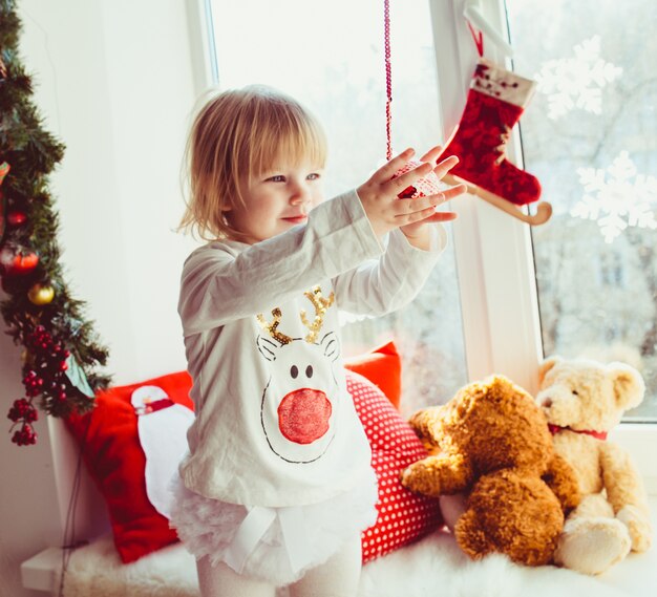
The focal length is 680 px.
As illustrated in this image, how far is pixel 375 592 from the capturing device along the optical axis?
103 centimetres

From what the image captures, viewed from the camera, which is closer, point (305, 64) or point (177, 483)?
point (177, 483)

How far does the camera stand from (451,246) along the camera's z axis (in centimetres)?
153

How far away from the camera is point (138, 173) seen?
1.57 m

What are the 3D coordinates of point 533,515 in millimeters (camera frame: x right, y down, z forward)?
(318, 336, 1053)

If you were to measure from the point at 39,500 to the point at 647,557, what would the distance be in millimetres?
1108

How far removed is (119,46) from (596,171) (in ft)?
3.56

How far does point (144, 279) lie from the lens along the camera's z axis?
155 centimetres

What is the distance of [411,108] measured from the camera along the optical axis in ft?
5.10

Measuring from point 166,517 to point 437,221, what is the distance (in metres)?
0.76

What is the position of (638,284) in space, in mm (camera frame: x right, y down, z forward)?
(620, -27, 1359)

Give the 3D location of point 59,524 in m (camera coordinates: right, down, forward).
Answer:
(-0.52, 0.44, 1.33)

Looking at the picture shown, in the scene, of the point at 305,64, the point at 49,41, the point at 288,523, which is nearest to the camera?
the point at 288,523

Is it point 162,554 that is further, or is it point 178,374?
point 178,374

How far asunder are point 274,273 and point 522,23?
95 cm

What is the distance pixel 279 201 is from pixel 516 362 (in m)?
0.73

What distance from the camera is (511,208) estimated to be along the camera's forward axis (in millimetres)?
1398

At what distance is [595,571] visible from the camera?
1014 mm

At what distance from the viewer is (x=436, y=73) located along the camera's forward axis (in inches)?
59.3

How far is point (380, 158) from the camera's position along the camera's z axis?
161 cm

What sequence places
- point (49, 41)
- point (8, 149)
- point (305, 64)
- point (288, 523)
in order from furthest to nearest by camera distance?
point (305, 64), point (49, 41), point (8, 149), point (288, 523)

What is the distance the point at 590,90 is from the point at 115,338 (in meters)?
1.10

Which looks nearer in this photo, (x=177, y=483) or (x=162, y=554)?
(x=177, y=483)
